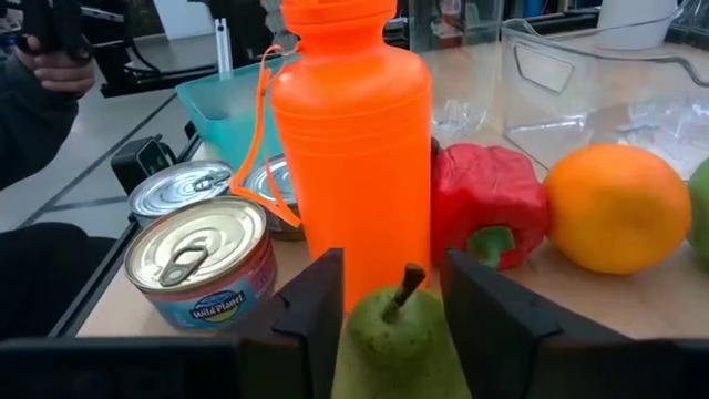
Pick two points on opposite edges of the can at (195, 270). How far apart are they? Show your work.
Physical size ~ 7.7 cm
Edges: (153, 303), (265, 219)
Size in pixels = sqrt((265 - 153)**2 + (303 - 219)**2) = 140 px
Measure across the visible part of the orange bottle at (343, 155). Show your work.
Physical size ~ 6.5 cm
Edges: (285, 155), (429, 155)
Size in pixels = 429 - 285 = 144 px
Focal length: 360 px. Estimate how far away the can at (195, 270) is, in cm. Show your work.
Distance = focal length * physical size / size in pixels = 360 * 7.7 / 140 = 19.8 cm
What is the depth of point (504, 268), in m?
0.220
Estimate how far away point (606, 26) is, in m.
0.576
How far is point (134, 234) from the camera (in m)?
0.301
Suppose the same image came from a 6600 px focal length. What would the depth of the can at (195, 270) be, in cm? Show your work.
Distance = focal length * physical size / size in pixels = 6600 * 7.7 / 140 = 363.0 cm
